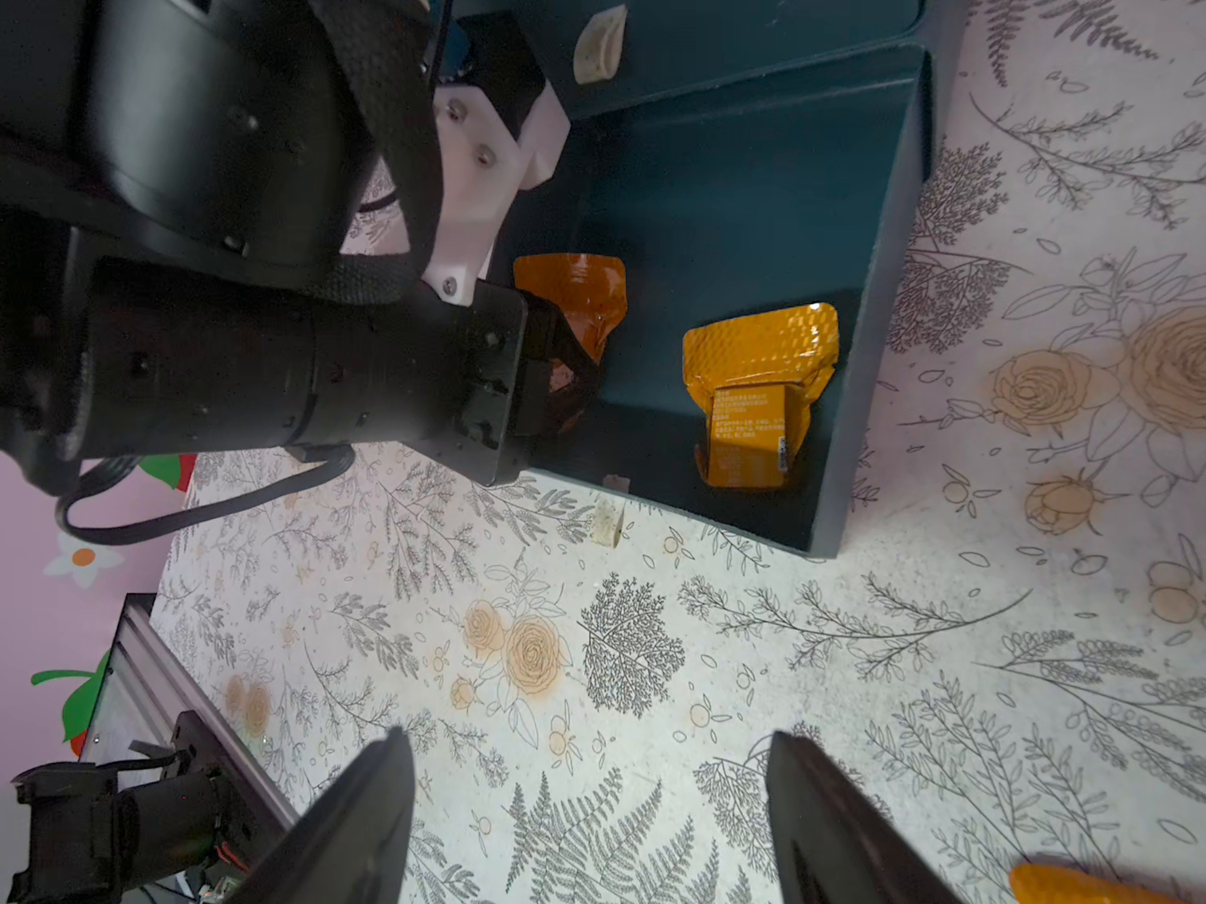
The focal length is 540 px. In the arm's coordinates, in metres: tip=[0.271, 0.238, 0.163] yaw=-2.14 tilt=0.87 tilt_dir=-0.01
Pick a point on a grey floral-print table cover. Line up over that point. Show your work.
Grey floral-print table cover: pixel (1064, 655)
Spot straight below the gripper: (788, 684)
Gap right in the picture ≈ 0.091 m
Gap up in the picture ≈ 0.014 m
Picture right, in the arm's axes = (cos(yaw), sin(yaw)) = (cos(-2.14), sin(-2.14)) = (-0.539, -0.842)
Picture up, in the arm's axes = (-sin(yaw), cos(yaw)) = (0.842, -0.539)
Move = gap right * picture right + gap up * picture up = 0.091 * (-0.539, -0.842) + 0.014 * (0.842, -0.539) = (-0.037, -0.084) m
Target = tip + move = (0.271, 0.238) + (-0.037, -0.084) = (0.234, 0.154) m
Distance to move = sqrt((-0.037)^2 + (-0.084)^2) = 0.092 m
Already lined up (within 0.02 m)? 0.092 >= 0.02, so no
